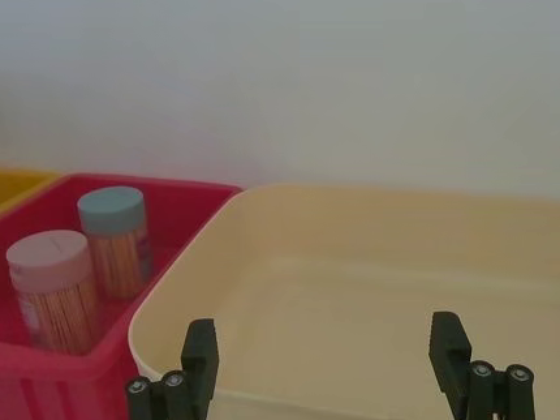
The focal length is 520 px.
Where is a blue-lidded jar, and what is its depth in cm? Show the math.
Position in the image: (112, 211)
Edges: (108, 188), (124, 298)
Size in pixels = sqrt((124 - 108)^2 + (298 - 188)^2) = 111 px
Actual size ≈ 9.0 cm
Depth = focal length * actual size / size in pixels = 520 * 9.0 / 111 = 42.2 cm
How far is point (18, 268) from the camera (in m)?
0.317
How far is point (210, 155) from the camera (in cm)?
47.2
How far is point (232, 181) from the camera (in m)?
0.479
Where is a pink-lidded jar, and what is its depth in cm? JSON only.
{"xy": [52, 271], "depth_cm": 32.0}
